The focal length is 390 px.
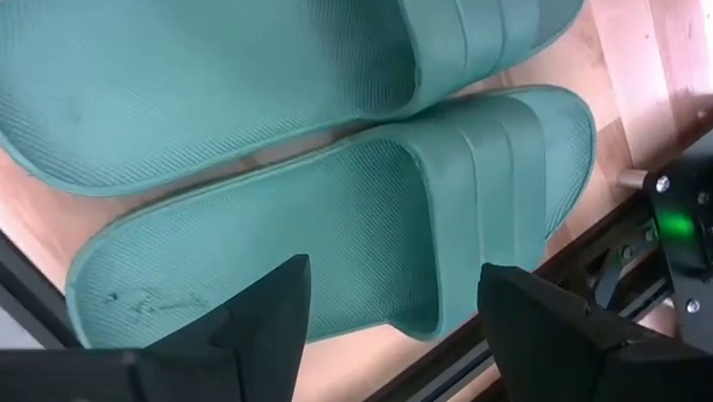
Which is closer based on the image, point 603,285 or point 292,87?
point 292,87

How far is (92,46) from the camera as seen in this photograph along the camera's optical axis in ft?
0.447

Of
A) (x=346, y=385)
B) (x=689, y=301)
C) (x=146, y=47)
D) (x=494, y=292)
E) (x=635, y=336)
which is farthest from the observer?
(x=689, y=301)

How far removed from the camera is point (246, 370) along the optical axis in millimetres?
61

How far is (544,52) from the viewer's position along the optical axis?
229 mm

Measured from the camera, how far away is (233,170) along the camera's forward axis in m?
0.170

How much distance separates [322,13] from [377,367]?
192 millimetres

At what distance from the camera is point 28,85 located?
132 millimetres

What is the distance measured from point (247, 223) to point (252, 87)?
0.185ft

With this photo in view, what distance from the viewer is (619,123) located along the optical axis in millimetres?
261

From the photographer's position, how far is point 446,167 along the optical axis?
153mm

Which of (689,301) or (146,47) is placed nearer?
(146,47)

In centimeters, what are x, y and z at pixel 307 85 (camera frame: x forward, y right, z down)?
(16.5, -2.1, -4.9)

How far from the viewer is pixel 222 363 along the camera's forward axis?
0.172 ft

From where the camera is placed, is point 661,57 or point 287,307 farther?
point 661,57

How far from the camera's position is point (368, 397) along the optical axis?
234mm

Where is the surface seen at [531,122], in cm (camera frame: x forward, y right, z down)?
(17.6, 7.9, -3.5)

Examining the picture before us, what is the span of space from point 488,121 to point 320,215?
8.2 centimetres

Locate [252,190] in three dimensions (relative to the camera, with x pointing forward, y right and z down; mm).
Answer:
(165, -44, -5)

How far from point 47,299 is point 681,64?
0.398m

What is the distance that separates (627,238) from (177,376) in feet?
0.932

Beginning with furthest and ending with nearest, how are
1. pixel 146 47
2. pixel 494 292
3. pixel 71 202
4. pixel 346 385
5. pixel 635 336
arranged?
pixel 346 385 > pixel 71 202 > pixel 146 47 > pixel 494 292 > pixel 635 336

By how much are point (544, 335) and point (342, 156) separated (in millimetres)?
117
